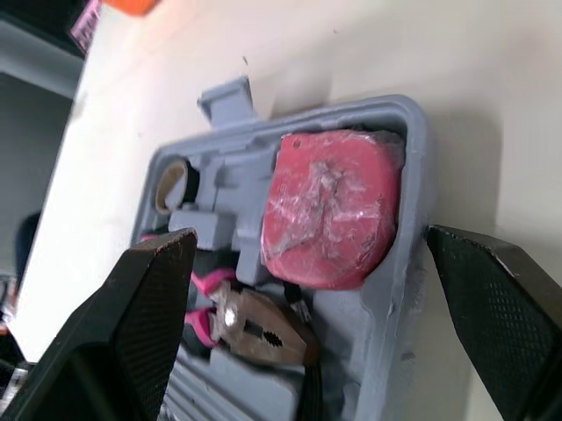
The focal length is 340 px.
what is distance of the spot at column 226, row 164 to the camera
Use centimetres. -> 19.5
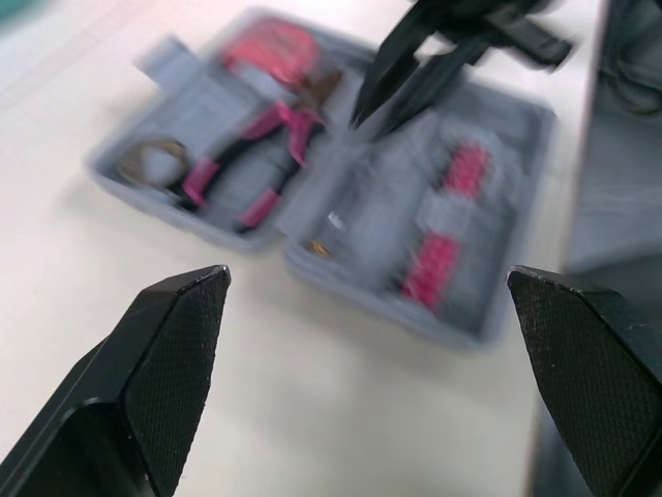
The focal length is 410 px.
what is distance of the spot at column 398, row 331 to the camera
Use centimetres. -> 21.0
